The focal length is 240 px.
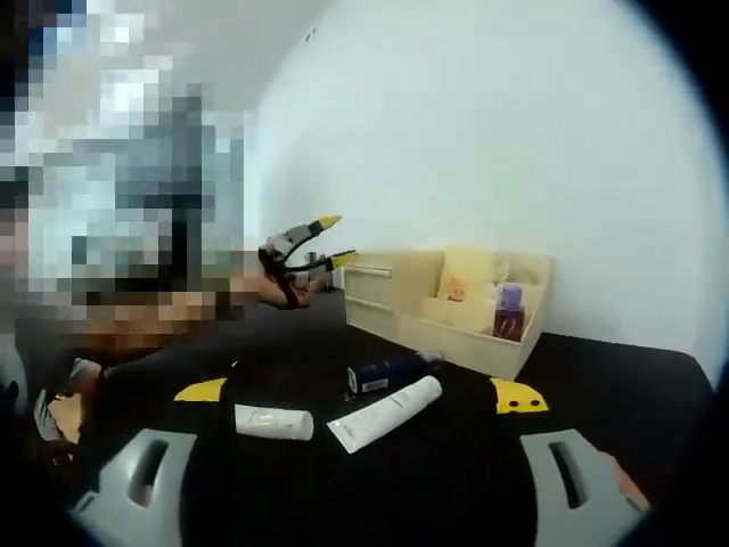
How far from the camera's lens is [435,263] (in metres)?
0.45

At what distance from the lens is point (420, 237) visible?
0.58m

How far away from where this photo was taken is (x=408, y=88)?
52.6cm

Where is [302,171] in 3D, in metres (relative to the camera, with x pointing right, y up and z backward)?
(-0.286, 0.481, -1.049)

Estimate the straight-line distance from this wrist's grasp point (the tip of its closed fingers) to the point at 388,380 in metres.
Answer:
0.14

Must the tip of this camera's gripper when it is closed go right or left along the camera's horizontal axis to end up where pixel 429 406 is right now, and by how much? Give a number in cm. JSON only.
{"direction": "right", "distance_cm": 5.9}

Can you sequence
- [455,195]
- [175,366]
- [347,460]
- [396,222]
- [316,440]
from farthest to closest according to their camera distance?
1. [396,222]
2. [455,195]
3. [175,366]
4. [316,440]
5. [347,460]

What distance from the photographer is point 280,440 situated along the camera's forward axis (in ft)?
0.55

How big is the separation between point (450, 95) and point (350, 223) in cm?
52.0

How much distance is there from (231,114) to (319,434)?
273.6 centimetres

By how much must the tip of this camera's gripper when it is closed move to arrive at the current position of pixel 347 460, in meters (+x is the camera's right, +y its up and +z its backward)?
(-0.023, -0.094, -0.021)

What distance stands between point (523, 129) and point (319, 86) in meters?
0.97

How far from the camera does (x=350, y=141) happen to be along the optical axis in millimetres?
754

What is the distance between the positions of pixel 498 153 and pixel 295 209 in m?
0.97

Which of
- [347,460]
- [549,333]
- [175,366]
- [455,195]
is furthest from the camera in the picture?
[455,195]

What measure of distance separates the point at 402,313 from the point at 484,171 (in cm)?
33.9

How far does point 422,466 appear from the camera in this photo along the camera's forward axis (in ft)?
0.45

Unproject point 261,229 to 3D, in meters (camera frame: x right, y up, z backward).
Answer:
(-0.758, 0.324, -1.676)

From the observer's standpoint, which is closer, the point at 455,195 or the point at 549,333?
the point at 549,333

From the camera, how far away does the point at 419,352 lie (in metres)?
0.35

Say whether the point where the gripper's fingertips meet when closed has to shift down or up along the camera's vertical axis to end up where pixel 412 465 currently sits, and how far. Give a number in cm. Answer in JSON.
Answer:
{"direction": "down", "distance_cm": 9.4}

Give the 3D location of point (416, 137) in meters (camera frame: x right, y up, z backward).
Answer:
(0.139, 0.351, -0.542)

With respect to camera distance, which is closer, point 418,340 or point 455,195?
point 418,340

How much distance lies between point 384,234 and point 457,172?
0.917 feet

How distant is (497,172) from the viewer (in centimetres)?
40.4

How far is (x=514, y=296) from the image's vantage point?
0.25m
